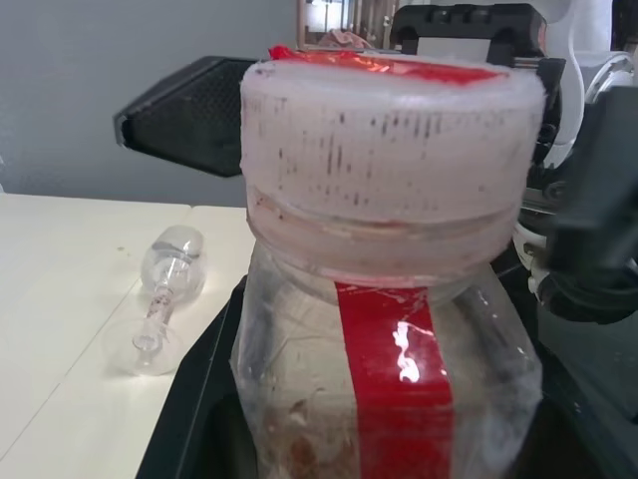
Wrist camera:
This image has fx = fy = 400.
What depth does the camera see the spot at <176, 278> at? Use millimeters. Approximately 386 millimeters.
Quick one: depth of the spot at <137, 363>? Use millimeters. 343 millimeters, roughly.
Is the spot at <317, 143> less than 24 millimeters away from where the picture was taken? no
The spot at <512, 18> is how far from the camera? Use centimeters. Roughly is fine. Roughly 12 centimeters from the viewpoint.
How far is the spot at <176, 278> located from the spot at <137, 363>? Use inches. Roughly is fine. Approximately 3 inches.
